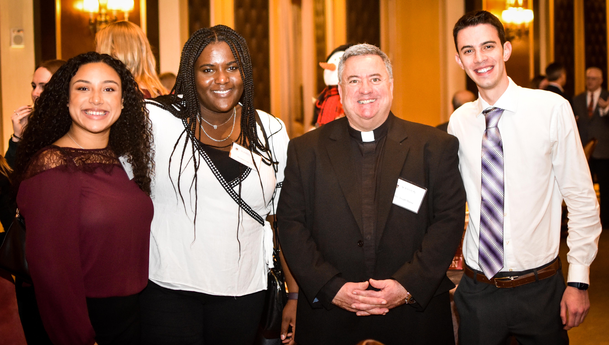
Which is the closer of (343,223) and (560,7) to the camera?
(343,223)

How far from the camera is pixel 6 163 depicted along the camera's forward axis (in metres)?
2.51

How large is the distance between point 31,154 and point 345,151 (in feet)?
3.81

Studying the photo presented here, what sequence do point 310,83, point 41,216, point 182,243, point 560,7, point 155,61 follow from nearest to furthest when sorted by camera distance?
point 41,216
point 182,243
point 155,61
point 310,83
point 560,7

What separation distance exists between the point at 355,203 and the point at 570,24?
31.3ft

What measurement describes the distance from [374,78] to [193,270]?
1036mm

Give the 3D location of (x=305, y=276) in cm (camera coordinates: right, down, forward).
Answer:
(0, 40, 191)

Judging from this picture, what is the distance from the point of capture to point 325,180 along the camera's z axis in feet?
6.47

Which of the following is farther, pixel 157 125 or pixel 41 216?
pixel 157 125

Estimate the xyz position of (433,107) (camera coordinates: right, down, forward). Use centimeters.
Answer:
(228, -116, 868)

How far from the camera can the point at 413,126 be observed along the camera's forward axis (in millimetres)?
2014

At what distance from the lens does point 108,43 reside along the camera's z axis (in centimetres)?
278

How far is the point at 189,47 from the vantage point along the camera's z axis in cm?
200

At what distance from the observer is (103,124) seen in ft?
5.87

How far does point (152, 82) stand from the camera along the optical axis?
2.78 metres

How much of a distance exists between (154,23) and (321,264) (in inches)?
223

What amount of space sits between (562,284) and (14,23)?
6.34 meters

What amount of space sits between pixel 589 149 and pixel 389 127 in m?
4.54

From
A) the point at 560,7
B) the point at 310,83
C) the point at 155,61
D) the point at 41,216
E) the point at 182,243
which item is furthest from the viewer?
the point at 560,7

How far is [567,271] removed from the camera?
470cm

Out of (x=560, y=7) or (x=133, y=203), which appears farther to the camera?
(x=560, y=7)

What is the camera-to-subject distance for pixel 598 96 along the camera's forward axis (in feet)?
20.4

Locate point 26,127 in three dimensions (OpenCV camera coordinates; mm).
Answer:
(-1000, -162, 1770)
